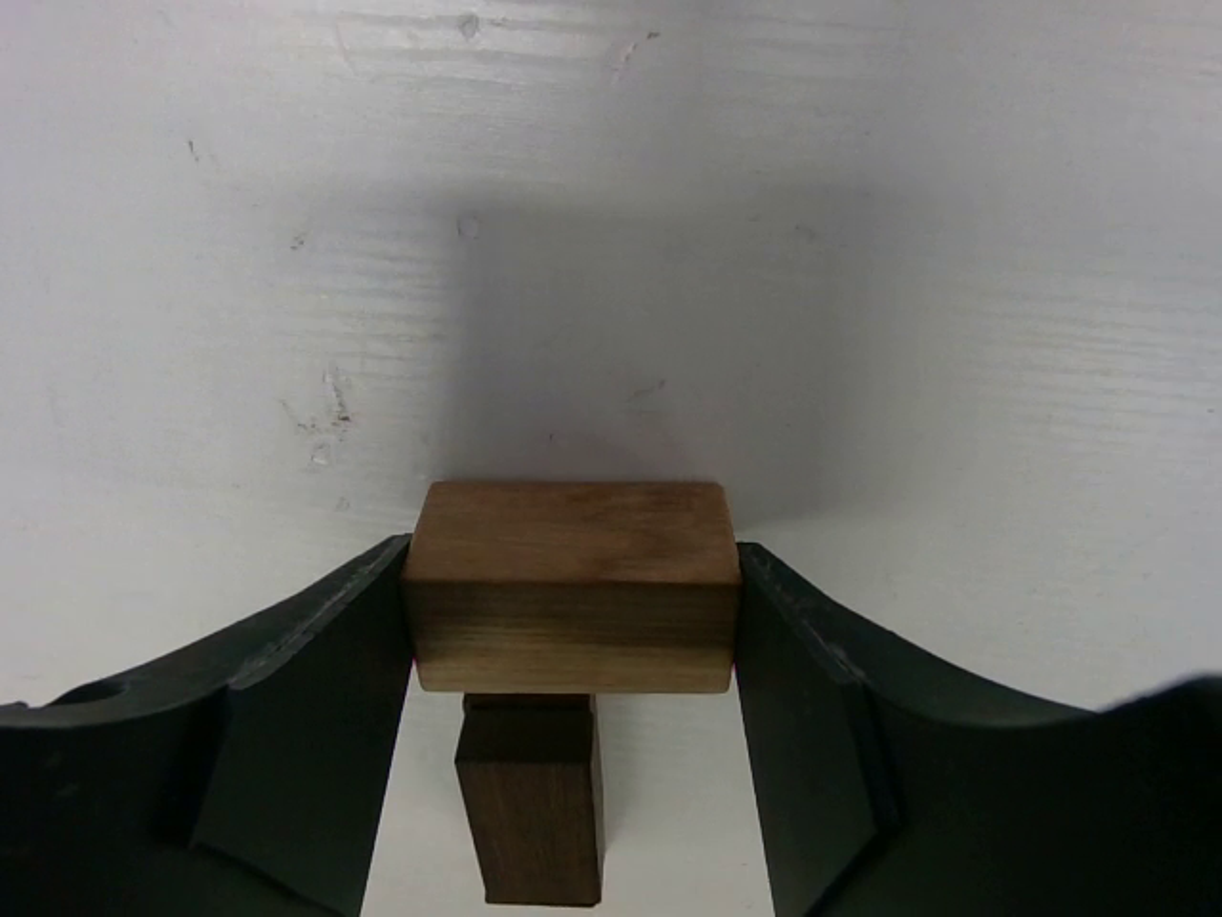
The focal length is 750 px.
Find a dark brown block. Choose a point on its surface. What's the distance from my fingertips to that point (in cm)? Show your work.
Where the fingertips would meet: pixel (575, 556), depth ≈ 14.9 cm
Dark brown block: pixel (527, 749), depth ≈ 15.9 cm
Ahead = object depth − fingertip depth = 15.9 − 14.9 = 1.0 cm
Right of the fingertips ≈ -1.1 cm
Down from the fingertips ≈ 4.3 cm
Distance = √(ahead² + right² + down²) = √(1.0² + (-1.1)² + 4.3²) = 4.5 cm
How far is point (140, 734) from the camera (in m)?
0.06
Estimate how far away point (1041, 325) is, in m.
0.13
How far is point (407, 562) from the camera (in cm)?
13.3
